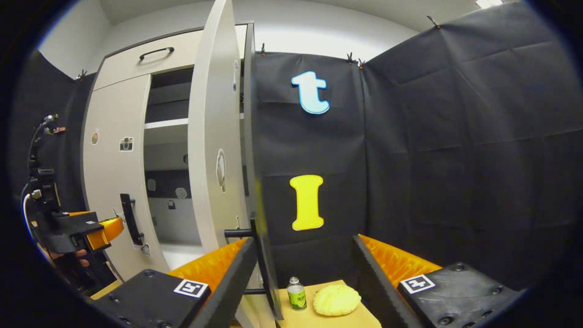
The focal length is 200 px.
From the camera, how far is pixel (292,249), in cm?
About 95.4 centimeters.
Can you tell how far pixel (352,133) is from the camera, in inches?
About 40.6 inches.
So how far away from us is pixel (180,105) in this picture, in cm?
About 65.3 centimeters.
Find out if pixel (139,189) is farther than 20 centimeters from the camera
Yep.
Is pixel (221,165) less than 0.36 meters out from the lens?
Yep.
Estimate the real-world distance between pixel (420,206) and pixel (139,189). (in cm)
About 100.5 centimeters.
